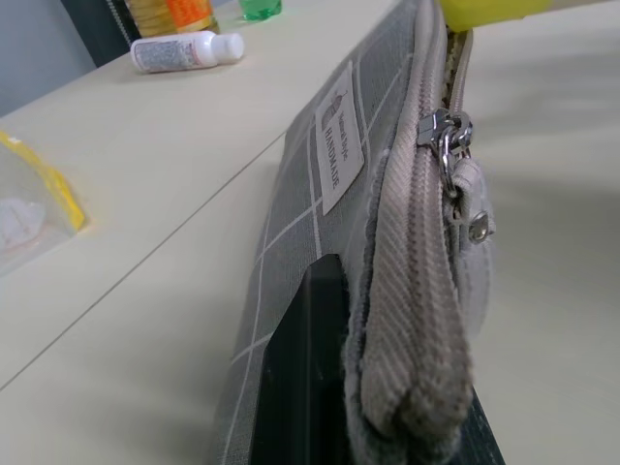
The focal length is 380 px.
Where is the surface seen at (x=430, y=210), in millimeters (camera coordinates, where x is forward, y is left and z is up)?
(66, -21, 4)

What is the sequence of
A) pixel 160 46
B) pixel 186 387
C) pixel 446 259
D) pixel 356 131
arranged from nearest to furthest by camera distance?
pixel 446 259, pixel 356 131, pixel 186 387, pixel 160 46

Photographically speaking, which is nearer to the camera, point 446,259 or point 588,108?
point 446,259

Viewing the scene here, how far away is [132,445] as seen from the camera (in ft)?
0.46

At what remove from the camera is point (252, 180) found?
258 mm

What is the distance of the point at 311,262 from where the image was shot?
117 mm

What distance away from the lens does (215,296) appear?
188mm

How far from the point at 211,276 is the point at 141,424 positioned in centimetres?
7.6

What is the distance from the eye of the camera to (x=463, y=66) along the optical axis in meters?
0.10

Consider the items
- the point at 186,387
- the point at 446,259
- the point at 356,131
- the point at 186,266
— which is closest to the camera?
the point at 446,259

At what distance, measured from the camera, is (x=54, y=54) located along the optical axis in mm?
781

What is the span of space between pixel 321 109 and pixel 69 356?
0.16 meters

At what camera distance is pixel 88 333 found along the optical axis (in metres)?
0.19

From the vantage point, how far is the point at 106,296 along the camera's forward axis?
20.7 centimetres

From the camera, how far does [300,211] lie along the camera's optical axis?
0.445 feet

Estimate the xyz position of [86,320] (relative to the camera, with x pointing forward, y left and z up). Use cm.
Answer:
(19.7, 11.6, -4.5)

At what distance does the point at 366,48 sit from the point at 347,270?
3.60 inches

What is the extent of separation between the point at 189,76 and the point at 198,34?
0.152 feet

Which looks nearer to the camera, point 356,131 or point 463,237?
point 463,237

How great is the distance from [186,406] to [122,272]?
0.338ft

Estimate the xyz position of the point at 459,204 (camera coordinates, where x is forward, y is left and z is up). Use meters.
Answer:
(0.075, -0.029, 0.006)

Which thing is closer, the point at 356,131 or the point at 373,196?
the point at 373,196

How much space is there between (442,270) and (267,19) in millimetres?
601
